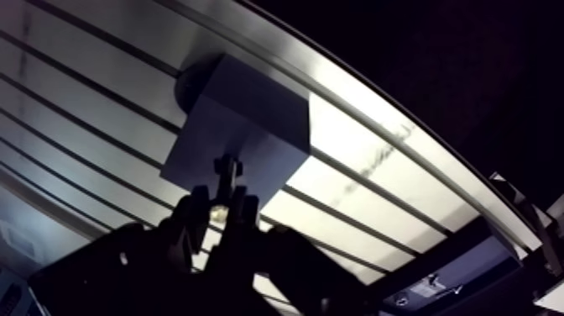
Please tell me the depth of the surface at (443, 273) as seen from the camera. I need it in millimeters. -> 381 millimeters
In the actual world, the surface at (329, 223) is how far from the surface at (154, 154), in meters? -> 0.192 meters
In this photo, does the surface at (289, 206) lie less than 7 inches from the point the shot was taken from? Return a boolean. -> False
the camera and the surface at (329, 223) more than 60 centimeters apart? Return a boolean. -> False
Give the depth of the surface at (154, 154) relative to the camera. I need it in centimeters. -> 29.1 centimeters
